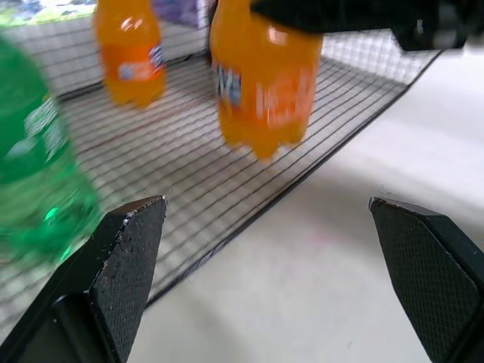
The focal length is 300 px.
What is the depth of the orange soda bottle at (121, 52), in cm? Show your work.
True span: about 5.7 cm
Opposite edges: (100, 55), (161, 49)
Apparent span = sqrt((161 - 100)^2 + (55 - 49)^2) = 61 px
Distance from the camera = focal length * true span / apparent span = 300 * 5.7 / 61 = 28.0 cm
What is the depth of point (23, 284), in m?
0.170
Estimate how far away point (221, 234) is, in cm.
19.9
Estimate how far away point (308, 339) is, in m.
0.153
